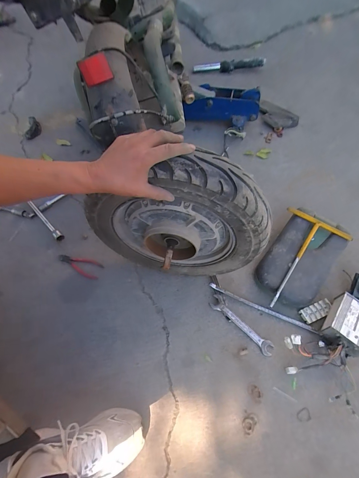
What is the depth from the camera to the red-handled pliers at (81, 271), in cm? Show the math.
Opposite edges: (59, 260), (97, 277)
True span across the view ≈ 12.6 cm
Span in pixels = √((97 - 59)² + (277 - 260)²) = 42 px
Focal length ≈ 240 px
Depth = focal length · true span / span in pixels = 240 · 12.6 / 42 = 72.0 cm
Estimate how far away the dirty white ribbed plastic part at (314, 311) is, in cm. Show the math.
Opposite edges: (301, 318), (331, 304)
True span across the view ≈ 8.5 cm
Span in pixels = √((331 - 301)² + (318 - 304)²) = 33 px
Depth = focal length · true span / span in pixels = 240 · 8.5 / 33 = 61.8 cm
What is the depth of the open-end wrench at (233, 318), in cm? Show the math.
Opposite edges: (213, 296), (272, 351)
True span across the view ≈ 20.8 cm
Span in pixels = √((272 - 213)² + (351 - 296)²) = 81 px
Depth = focal length · true span / span in pixels = 240 · 20.8 / 81 = 61.6 cm
